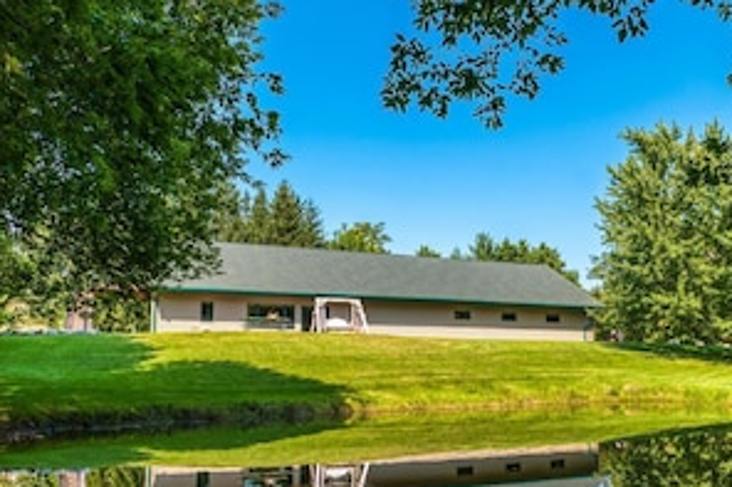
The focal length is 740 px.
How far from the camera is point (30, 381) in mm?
21723

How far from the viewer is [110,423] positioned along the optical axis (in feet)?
56.9

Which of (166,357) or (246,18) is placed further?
(166,357)

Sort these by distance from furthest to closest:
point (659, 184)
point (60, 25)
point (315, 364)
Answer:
point (659, 184)
point (315, 364)
point (60, 25)

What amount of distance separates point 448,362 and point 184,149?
75.5 ft

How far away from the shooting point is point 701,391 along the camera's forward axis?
23.2 meters

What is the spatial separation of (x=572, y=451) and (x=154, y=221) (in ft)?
31.3

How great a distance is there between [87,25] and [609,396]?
22.4 metres

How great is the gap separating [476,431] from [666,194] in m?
28.9

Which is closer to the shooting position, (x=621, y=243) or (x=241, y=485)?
(x=241, y=485)

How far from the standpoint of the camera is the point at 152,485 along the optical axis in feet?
35.9

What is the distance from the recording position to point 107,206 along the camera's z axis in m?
14.6

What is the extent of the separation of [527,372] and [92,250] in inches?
729

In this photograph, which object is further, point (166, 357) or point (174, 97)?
point (166, 357)

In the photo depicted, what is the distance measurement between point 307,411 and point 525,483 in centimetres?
1008

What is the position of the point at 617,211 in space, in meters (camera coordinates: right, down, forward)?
(15.21, -1.85, 44.34)

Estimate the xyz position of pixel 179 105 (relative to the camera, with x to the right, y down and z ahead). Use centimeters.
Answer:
(-187, -137, 777)

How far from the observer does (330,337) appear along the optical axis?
34674mm

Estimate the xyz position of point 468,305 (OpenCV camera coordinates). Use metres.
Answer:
(5.98, 3.65, 42.45)

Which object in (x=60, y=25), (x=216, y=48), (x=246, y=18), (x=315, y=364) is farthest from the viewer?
(x=315, y=364)

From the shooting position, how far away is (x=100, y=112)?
22.3ft

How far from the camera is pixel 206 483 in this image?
11.2m

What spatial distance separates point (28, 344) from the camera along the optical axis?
1264 inches
